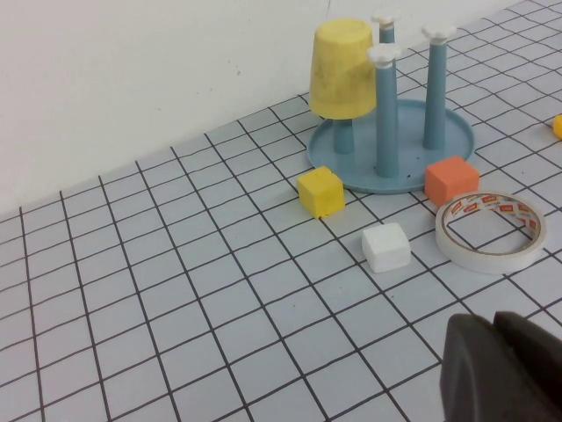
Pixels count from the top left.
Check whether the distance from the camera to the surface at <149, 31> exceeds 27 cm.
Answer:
yes
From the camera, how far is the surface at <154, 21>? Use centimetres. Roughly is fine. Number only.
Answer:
61
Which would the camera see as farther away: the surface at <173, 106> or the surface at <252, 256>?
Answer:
surface at <173, 106>
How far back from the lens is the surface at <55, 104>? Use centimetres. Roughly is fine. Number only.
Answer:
61
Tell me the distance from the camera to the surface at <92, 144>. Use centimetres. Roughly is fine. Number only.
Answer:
65
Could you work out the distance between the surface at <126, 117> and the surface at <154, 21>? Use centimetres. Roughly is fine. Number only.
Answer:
12
